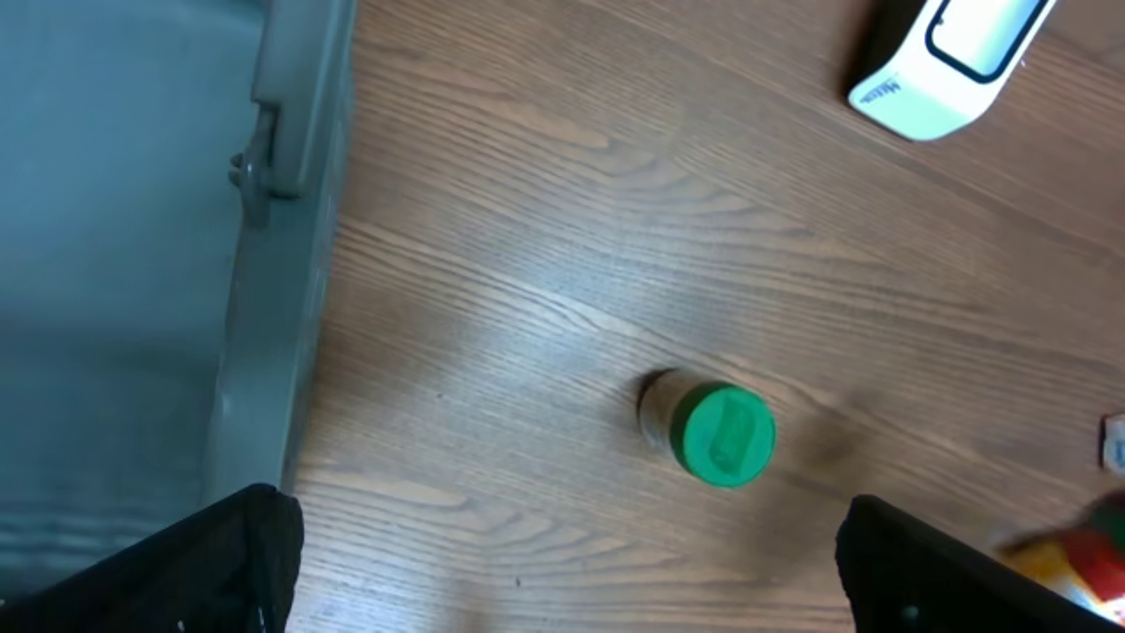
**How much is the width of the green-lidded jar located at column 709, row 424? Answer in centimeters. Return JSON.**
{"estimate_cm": 6.0}

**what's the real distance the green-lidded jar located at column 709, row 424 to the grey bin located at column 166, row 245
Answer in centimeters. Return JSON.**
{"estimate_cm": 36.3}

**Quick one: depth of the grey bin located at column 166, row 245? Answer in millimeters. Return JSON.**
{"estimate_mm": 359}

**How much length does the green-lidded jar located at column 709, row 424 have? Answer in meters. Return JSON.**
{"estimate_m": 0.101}

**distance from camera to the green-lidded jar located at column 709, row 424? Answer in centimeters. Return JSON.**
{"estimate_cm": 36.1}

